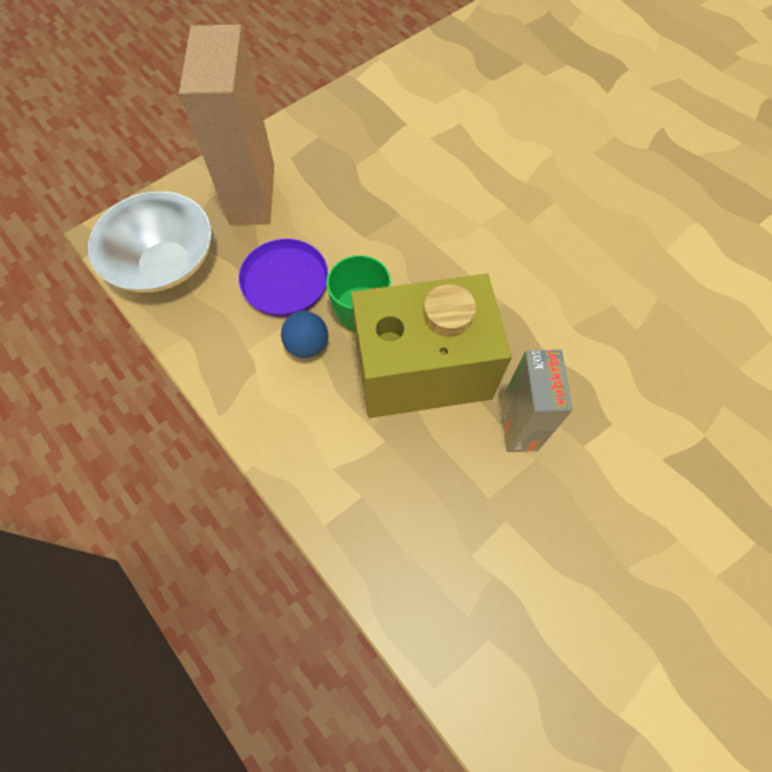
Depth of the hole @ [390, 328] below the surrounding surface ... 1.0 in
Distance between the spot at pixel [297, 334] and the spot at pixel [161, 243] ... 7.3 in
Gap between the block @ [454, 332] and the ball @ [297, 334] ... 0.9 in
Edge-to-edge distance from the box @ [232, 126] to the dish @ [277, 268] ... 1.1 in
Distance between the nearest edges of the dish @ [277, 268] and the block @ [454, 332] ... 2.0 in
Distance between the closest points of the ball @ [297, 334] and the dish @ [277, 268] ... 0.4 in
